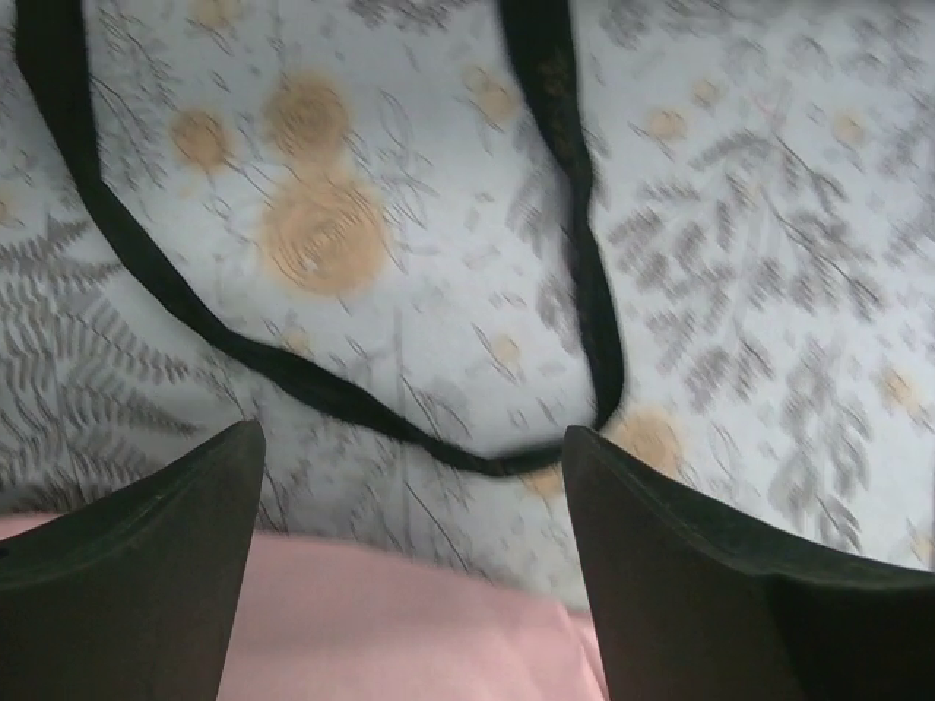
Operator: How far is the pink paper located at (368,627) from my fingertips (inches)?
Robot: 3.9 inches
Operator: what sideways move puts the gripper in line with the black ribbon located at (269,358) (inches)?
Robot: left 2.2 inches
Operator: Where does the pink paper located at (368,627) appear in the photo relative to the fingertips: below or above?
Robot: below
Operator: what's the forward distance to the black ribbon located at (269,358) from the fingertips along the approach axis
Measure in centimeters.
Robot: 6.5 centimeters
